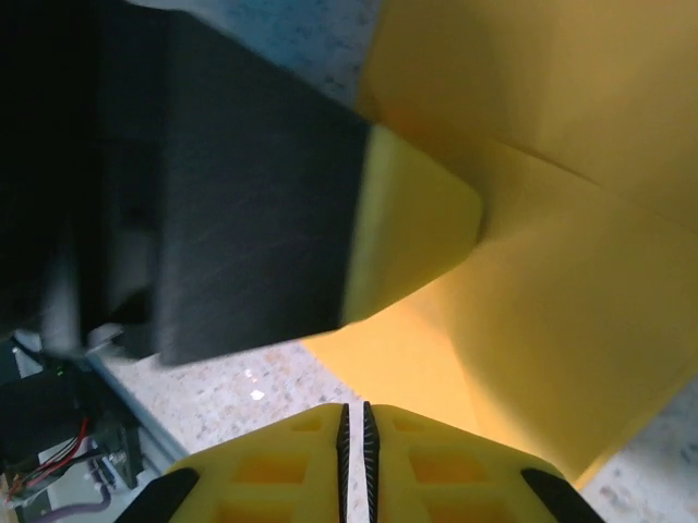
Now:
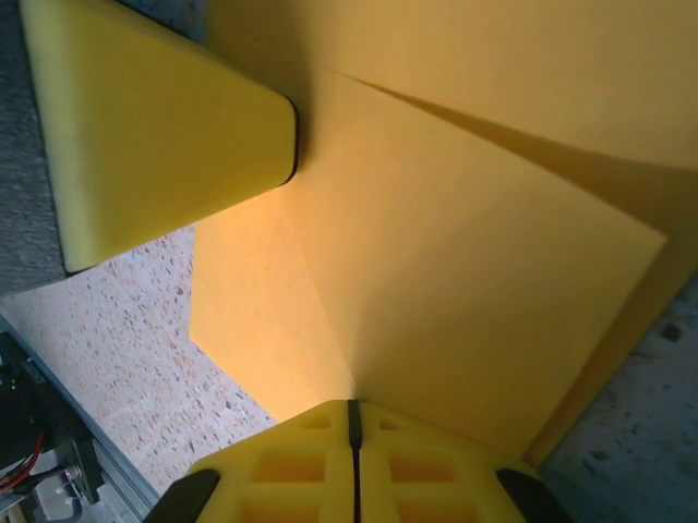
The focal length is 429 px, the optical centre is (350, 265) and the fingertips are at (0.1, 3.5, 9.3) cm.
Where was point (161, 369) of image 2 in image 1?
[248, 364]
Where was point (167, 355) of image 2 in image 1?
[259, 352]
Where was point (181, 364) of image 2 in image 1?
[274, 360]
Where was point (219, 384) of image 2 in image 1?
[317, 379]
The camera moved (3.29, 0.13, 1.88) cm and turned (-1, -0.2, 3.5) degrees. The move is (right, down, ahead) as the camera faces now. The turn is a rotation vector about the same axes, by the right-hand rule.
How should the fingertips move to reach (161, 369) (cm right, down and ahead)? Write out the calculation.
In image 1: (248, 364)
Lens distortion: small
Corrected for the turn = (248, 364) rotated by (1, 0.2, -3.5) degrees = (256, 362)
Disparity in x = 256 - 161 = 95 px
Pixels from centre = 256 - 350 = -94 px
Depth = (focal length * move right - pixels from centre * move ahead) / disparity = (429 * 3.29 - (-94) * 1.88) / 95 = (1411.41 - (-176.72)) / 95 = 1588.13 / 95 = 16.7 cm
Right of the camera = (x - centre x) * depth / focal length = (161 - 350) * 16.7 / 429 = -7.4 cm
Down from the camera = (y - centre y) * depth / focal length = (369 - 265) * 16.7 / 429 = 4.0 cm
From the fingertips = (right, down, depth) - fingertips = (-7.4, 4.0, 16.7) - (0.1, 3.5, 9.3) = (-7.5, 0.5, 7.4) cm
Between the fingers? no
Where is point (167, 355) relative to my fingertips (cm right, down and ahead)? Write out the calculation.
In image 1: (259, 352)
Lens distortion: small
Corrected for the turn = (259, 352) rotated by (1, 0.2, -3.5) degrees = (266, 349)
Disparity in x = 266 - 167 = 99 px
Pixels from centre = 266 - 350 = -84 px
Depth = (focal length * move right - pixels from centre * move ahead) / disparity = (429 * 3.29 - (-84) * 1.88) / 99 = (1411.41 - (-157.92)) / 99 = 1569.33 / 99 = 15.9 cm
Right of the camera = (x - centre x) * depth / focal length = (167 - 350) * 15.9 / 429 = -6.8 cm
Down from the camera = (y - centre y) * depth / focal length = (355 - 265) * 15.9 / 429 = 3.3 cm
From the fingertips = (right, down, depth) - fingertips = (-6.8, 3.3, 15.9) - (0.1, 3.5, 9.3) = (-6.9, -0.2, 6.6) cm
Between the fingers? no
